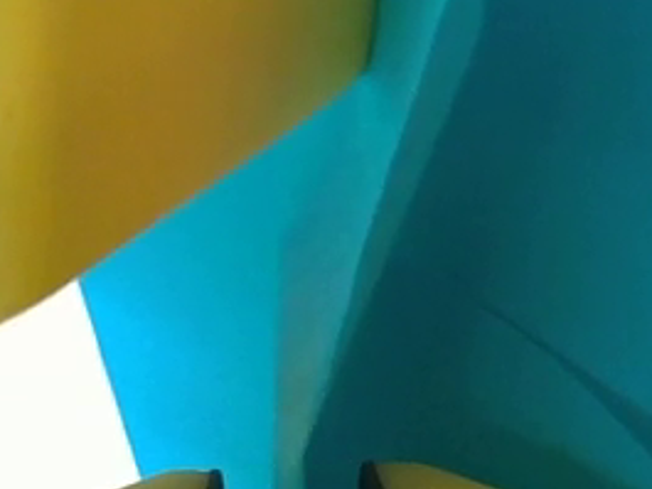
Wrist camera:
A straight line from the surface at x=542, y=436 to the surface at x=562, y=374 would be 0.6 centimetres long.
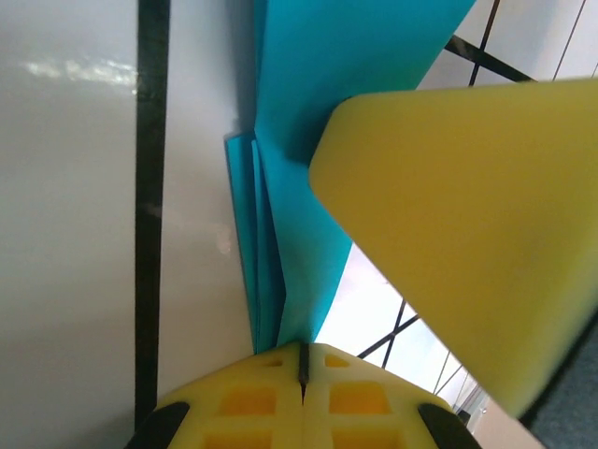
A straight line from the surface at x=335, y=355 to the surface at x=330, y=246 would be 2.4 centimetres long.
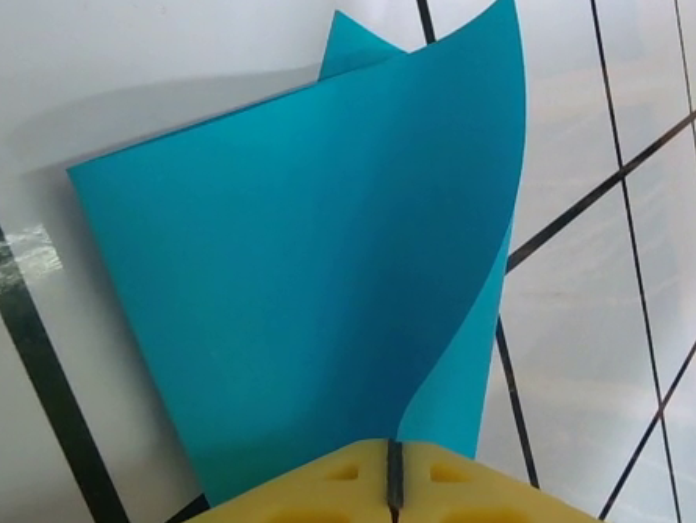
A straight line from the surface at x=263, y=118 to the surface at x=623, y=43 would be 18.8 centimetres long.
